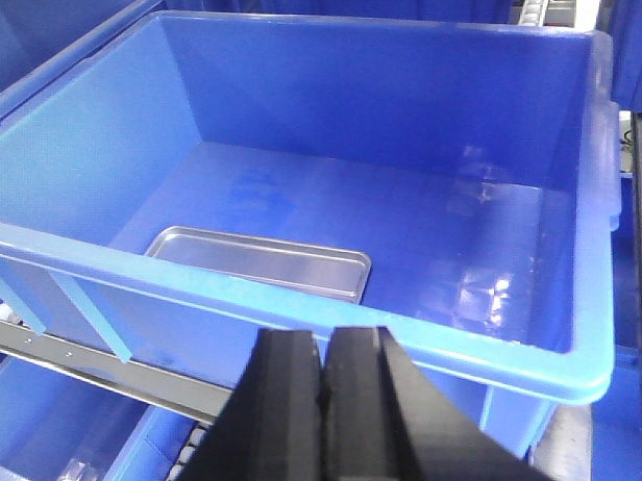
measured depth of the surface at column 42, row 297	407 mm.
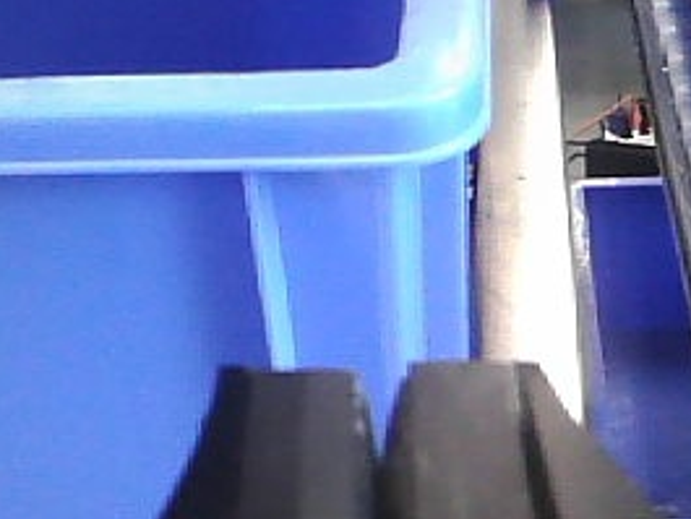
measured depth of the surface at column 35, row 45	616 mm.
